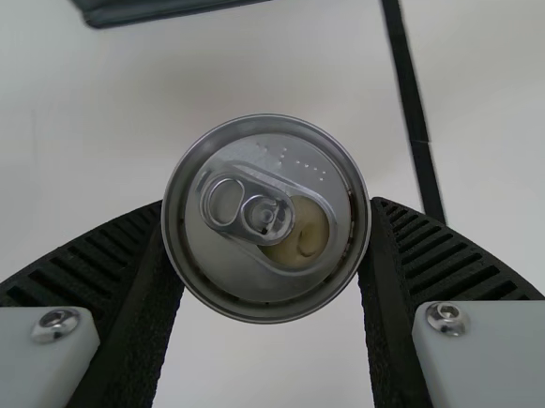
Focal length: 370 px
Compare the depth of the black strip seen at <399, 41> and the can; which is closer to the camera? Reply in plain English.
Answer:
The can, it seems.
3cm of clearance, enough for the can? Yes or no?
Answer:
No
